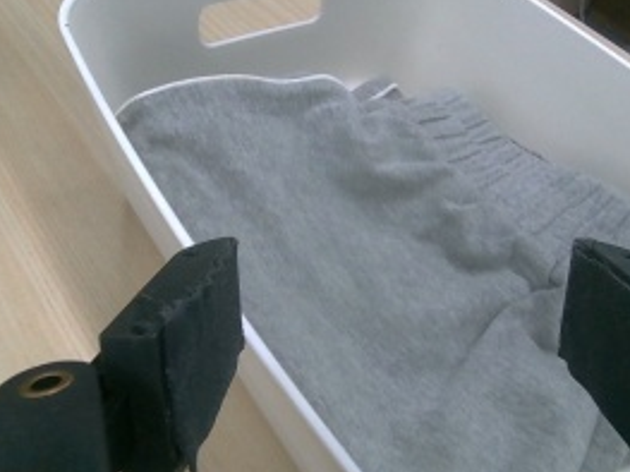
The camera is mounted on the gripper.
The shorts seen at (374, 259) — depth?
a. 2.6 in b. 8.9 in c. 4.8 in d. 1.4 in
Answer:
b
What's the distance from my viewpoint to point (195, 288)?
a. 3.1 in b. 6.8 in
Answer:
a
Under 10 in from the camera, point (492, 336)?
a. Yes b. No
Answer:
a
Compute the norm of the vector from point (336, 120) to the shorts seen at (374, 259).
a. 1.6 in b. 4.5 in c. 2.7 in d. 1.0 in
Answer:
c
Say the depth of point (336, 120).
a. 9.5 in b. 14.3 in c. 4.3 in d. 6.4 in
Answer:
a
